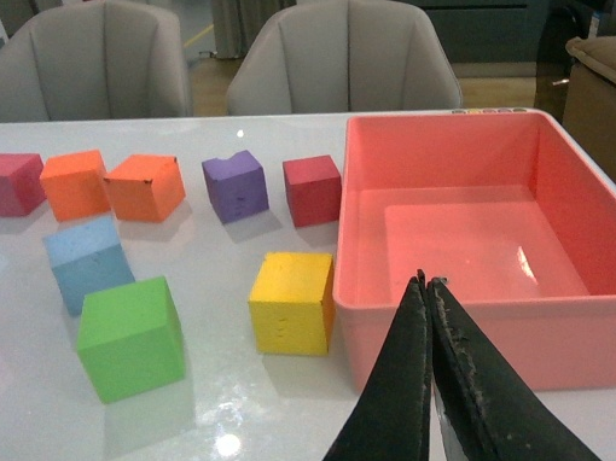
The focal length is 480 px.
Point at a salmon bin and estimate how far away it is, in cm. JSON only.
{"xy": [492, 203], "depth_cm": 60.1}
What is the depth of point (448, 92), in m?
0.950
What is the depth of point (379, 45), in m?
1.040
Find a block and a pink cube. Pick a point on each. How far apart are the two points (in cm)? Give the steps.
Block: at (129, 337), depth ≈ 35.1 cm
Pink cube: at (11, 191), depth ≈ 58.6 cm
Gap in the image plane ≈ 28.2 cm
Depth gap = 58.6 - 35.1 = 23.5 cm
Total distance = √(gap in the image plane² + depth gap²) = √(28.2² + 23.5²) = 36.7 cm
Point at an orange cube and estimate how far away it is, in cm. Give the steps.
Location: (145, 188)
Edge pixels: (108, 188), (182, 188)
Size in the image = 182 - 108 = 74 px
Physical size ≈ 8.7 cm
Depth = focal length × physical size / size in the image = 480 × 8.7 / 74 = 56.4 cm
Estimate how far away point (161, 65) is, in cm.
100.4
